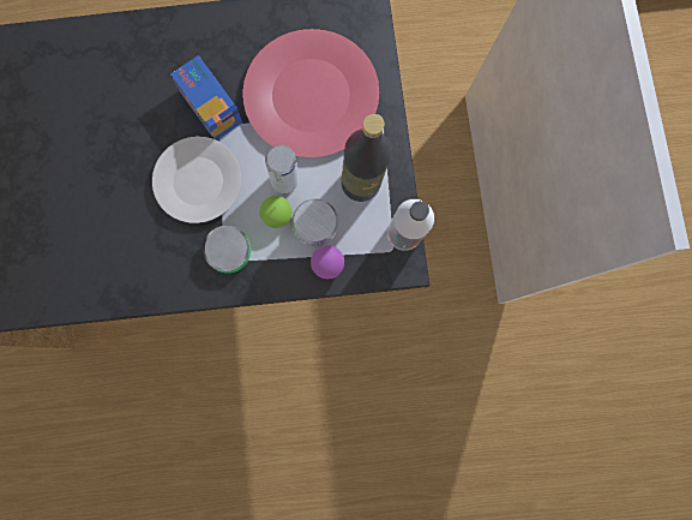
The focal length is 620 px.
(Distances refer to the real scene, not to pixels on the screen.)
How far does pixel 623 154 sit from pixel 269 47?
66.9 cm

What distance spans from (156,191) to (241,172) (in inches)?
6.49

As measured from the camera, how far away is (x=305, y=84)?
120.7 centimetres

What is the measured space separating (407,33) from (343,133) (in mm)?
923

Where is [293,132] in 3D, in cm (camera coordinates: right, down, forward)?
(-10.3, -24.6, 118.8)

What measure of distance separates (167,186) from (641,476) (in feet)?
4.883

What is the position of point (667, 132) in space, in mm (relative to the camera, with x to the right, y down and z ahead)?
(965, -385, 1933)

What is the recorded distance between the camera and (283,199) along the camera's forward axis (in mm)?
1127

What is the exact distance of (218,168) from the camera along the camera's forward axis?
117.5cm

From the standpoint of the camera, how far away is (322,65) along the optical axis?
3.986 feet

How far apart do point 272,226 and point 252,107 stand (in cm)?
24.4

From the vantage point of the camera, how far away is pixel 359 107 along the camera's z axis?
47.13 inches

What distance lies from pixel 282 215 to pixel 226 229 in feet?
0.354

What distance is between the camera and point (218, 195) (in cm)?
116.6

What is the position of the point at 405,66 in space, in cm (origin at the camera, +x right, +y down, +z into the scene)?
(18.5, -60.3, 193.6)

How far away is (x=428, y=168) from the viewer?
1.888 metres

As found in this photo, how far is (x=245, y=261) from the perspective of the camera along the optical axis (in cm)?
112.4

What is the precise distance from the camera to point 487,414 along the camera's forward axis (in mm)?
1783
